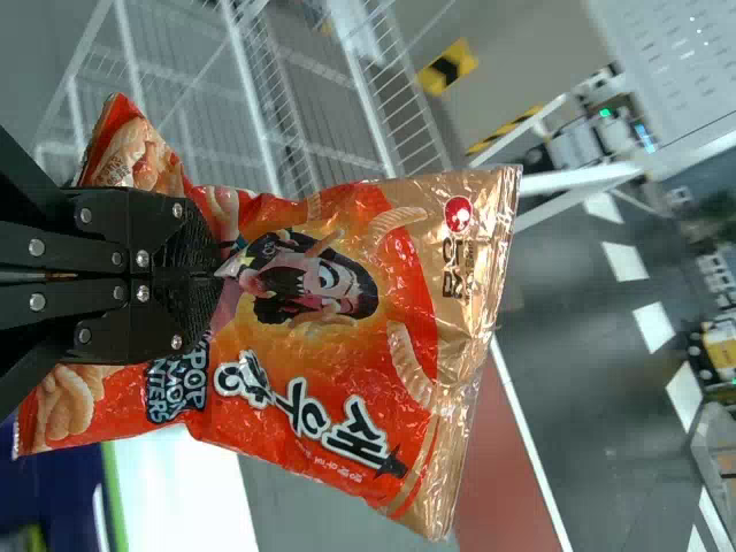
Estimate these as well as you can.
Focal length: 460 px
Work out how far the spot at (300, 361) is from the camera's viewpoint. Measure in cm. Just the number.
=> 18.0
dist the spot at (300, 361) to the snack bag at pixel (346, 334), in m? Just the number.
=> 0.022
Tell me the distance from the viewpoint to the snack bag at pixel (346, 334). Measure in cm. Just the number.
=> 17.8
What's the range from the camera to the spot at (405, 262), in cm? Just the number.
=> 17.1
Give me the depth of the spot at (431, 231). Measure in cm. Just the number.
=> 17.5
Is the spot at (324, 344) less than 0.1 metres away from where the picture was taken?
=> no
